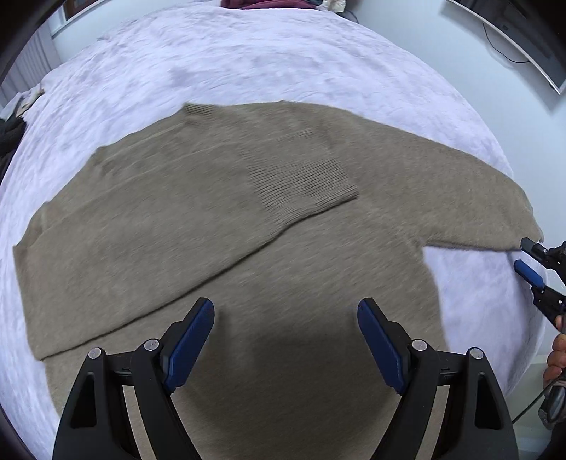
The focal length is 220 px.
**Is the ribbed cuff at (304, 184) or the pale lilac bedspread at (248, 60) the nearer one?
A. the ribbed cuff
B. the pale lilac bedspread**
A

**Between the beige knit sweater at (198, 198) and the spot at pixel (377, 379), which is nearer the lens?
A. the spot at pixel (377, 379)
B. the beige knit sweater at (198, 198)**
A

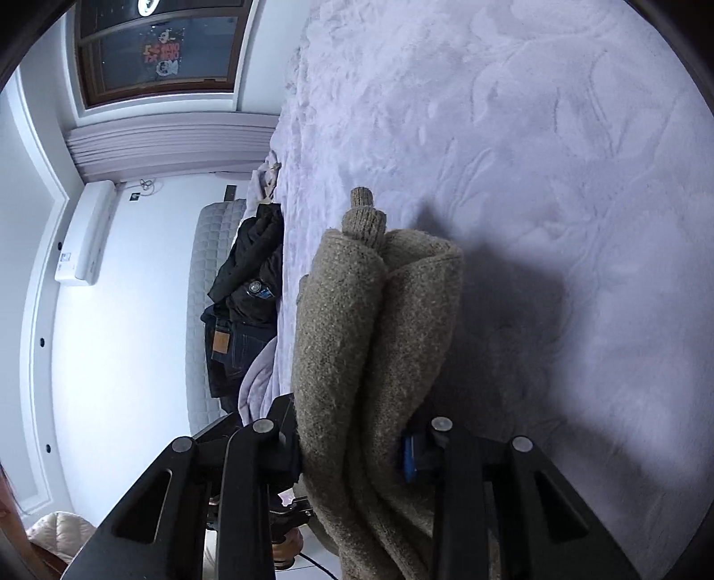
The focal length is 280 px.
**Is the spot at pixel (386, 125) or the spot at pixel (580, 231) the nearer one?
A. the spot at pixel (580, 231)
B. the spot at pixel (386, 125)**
A

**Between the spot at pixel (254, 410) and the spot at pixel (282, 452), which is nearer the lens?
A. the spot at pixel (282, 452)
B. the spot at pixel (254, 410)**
A

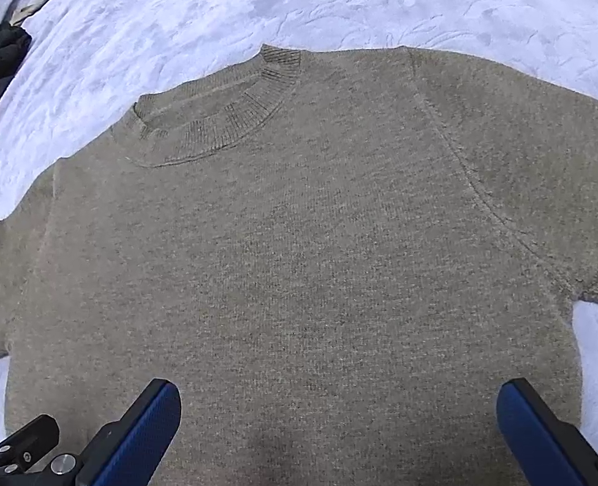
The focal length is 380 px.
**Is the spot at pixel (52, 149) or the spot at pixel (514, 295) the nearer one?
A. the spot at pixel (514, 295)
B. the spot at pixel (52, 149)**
A

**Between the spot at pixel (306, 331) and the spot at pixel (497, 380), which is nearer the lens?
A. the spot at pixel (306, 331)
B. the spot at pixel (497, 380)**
B

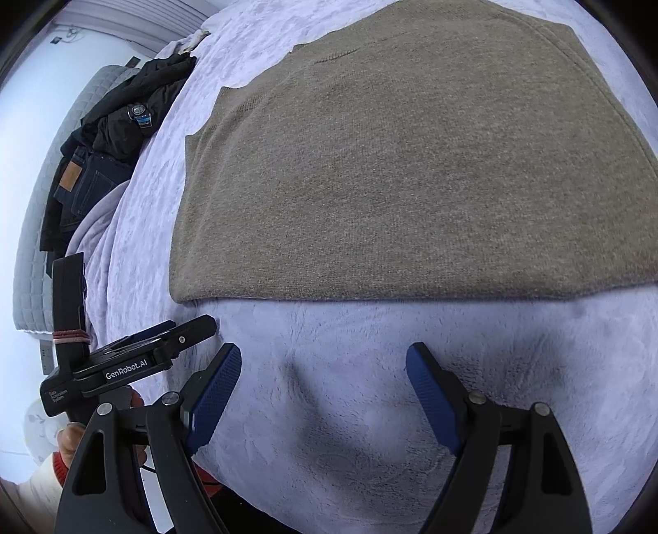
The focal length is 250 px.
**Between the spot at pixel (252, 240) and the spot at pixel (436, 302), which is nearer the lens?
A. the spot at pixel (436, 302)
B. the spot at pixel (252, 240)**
A

